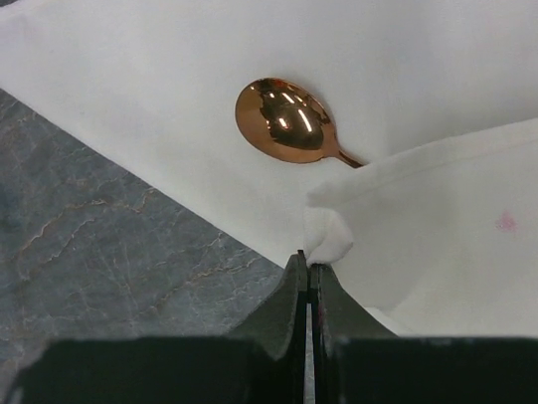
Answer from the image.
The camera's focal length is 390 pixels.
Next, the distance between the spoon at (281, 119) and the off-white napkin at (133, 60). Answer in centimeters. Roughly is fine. They're about 12 centimeters apart.
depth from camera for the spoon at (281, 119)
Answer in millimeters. About 198 millimeters from the camera.
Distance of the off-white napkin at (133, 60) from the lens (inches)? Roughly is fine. Maybe 10 inches.
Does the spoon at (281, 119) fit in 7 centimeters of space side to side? yes
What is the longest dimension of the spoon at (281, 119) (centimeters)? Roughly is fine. Approximately 6 centimeters.
